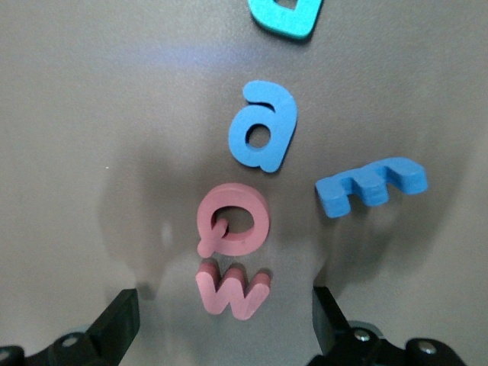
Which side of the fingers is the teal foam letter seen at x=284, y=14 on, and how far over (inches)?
The arm's lateral step to align the jaws with the teal foam letter seen at x=284, y=14 is 0.9 inches to the right.
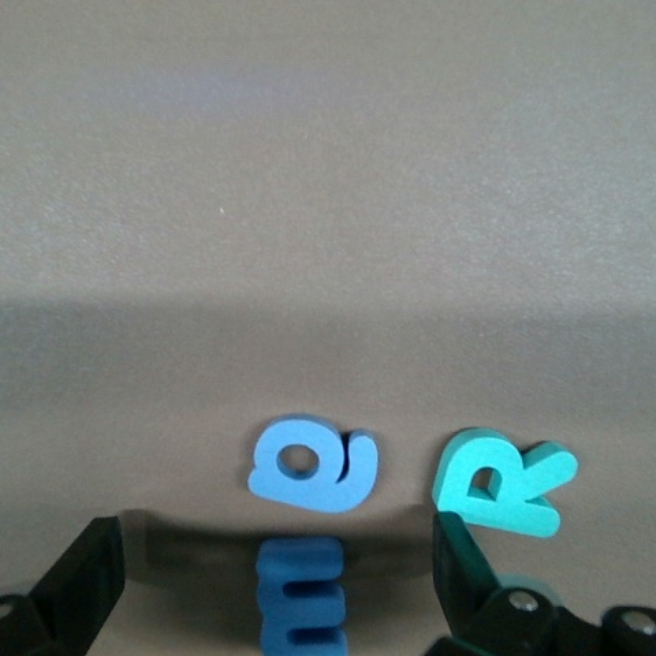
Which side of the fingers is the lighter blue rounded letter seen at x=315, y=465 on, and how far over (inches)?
The arm's lateral step to align the jaws with the lighter blue rounded letter seen at x=315, y=465 is 0.4 inches to the right.
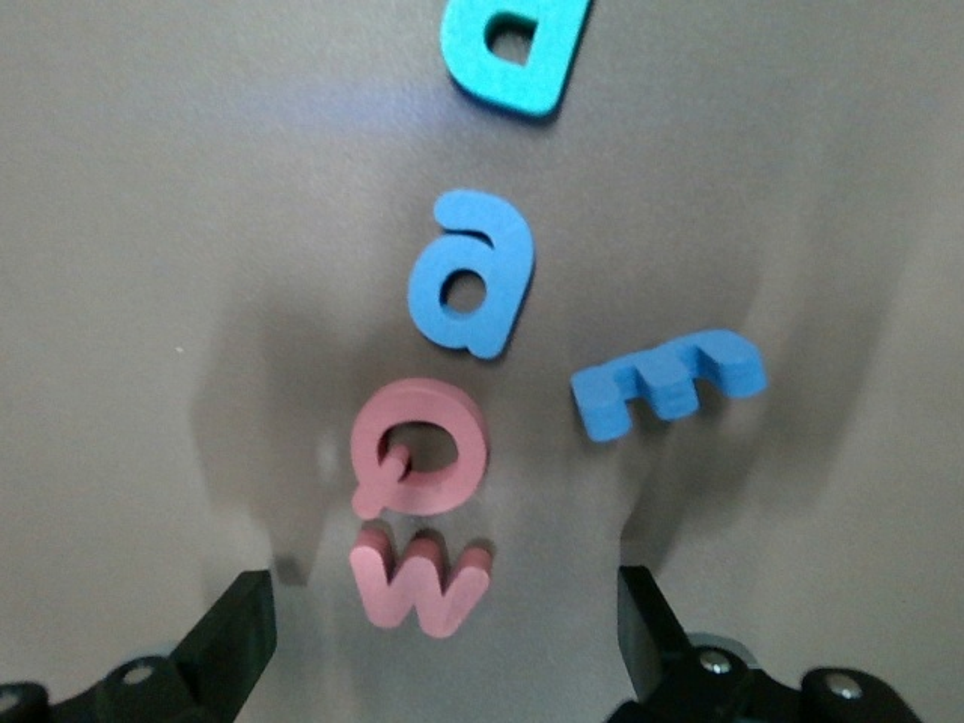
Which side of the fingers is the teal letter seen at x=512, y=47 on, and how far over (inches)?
The arm's lateral step to align the jaws with the teal letter seen at x=512, y=47 is 0.6 inches to the right.
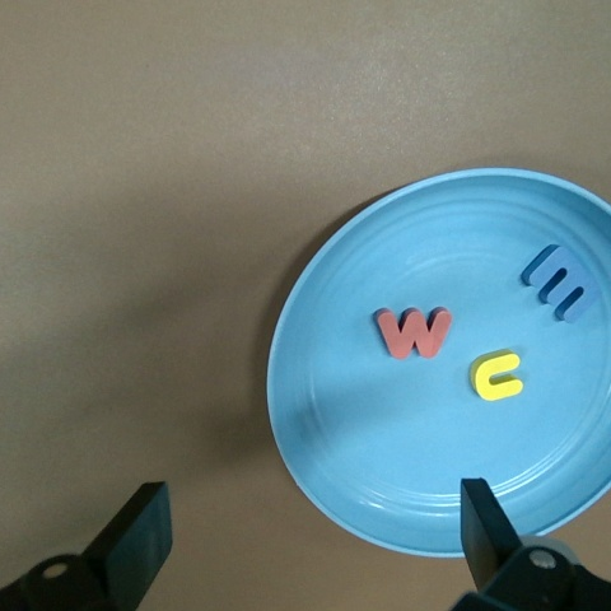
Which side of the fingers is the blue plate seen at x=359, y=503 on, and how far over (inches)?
The arm's lateral step to align the jaws with the blue plate seen at x=359, y=503 is 0.7 inches to the right.
